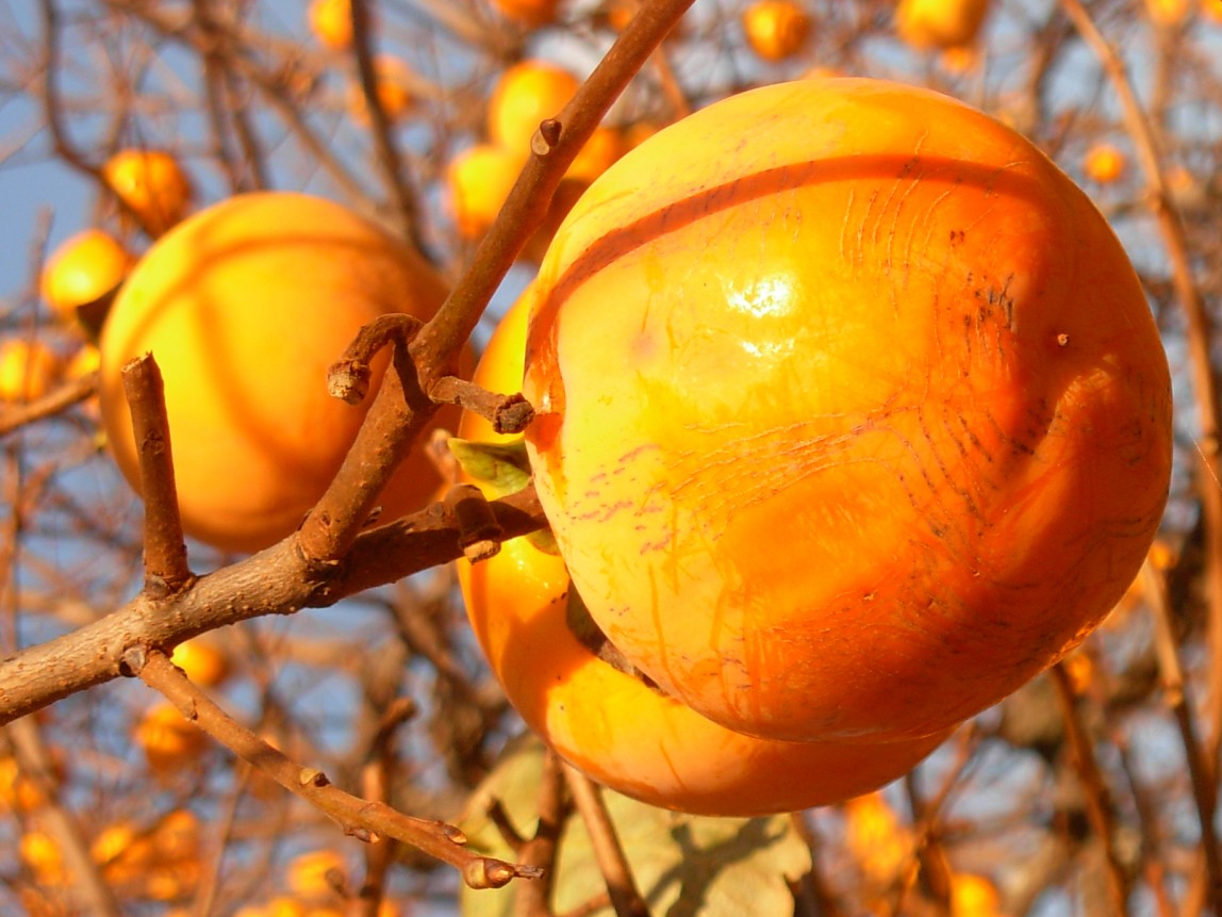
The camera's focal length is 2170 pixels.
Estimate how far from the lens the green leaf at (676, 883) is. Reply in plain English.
The green leaf at (676, 883) is at a depth of 34.6 cm.
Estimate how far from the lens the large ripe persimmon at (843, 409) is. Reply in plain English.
The large ripe persimmon at (843, 409) is at a depth of 22.6 cm.
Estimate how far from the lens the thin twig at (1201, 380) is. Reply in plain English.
The thin twig at (1201, 380) is at a depth of 36.8 cm.
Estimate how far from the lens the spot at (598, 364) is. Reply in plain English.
The spot at (598, 364) is at a depth of 23.5 cm.
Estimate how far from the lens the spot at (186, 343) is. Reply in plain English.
The spot at (186, 343) is at a depth of 30.3 cm.
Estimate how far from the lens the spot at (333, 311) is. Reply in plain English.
The spot at (333, 311) is at a depth of 30.5 cm.
